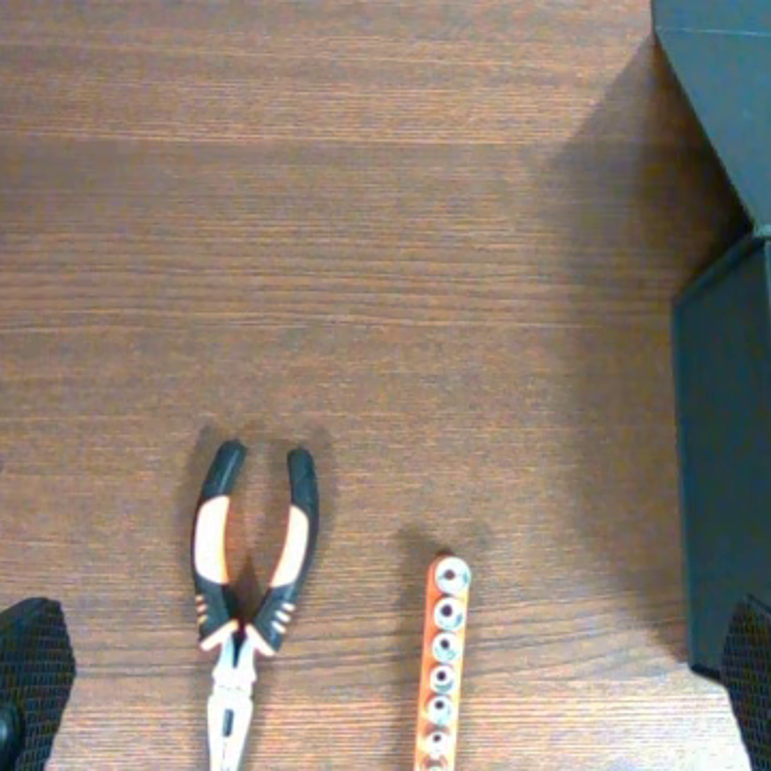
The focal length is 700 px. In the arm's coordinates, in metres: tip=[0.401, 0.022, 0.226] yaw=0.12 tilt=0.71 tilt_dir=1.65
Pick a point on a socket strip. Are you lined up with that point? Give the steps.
Socket strip: at (450, 575)
Spot straight below the gripper: (385, 584)
Gap right in the image ≈ 0.029 m
Gap up in the image ≈ 0.005 m
Image right, in the arm's axes = (cos(yaw), sin(yaw)) = (cos(0.12), sin(0.12)) = (0.993, 0.120)
Image up, in the arm's axes = (-sin(yaw), cos(yaw)) = (-0.120, 0.993)
Move = gap right × image right + gap up × image up = 0.029 × (0.993, 0.120) + 0.005 × (-0.120, 0.993) = (0.028, 0.008) m
Goal = tip + move = (0.401, 0.022) + (0.028, 0.008) = (0.429, 0.030) m
Length of the move = √(0.028² + 0.008²) = 0.029 m
Lined up (within 0.02 m)? 0.029 ≥ 0.02, so no
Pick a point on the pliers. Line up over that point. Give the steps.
Pliers: at (245, 639)
Spot straight below the gripper: (385, 584)
Gap right in the image ≈ -0.061 m
Gap up in the image ≈ -0.023 m
Image right, in the arm's axes = (cos(yaw), sin(yaw)) = (cos(0.12), sin(0.12)) = (0.993, 0.120)
Image up, in the arm's axes = (-sin(yaw), cos(yaw)) = (-0.120, 0.993)
Move = gap right × image right + gap up × image up = -0.061 × (0.993, 0.120) + (-0.023) × (-0.120, 0.993) = (-0.058, -0.030) m
Goal = tip + move = (0.401, 0.022) + (-0.058, -0.030) = (0.343, -0.008) m
Length of the move = √((-0.058)² + (-0.030)²) = 0.065 m
Lined up before the move (within 0.02 m)? 0.065 ≥ 0.02, so no
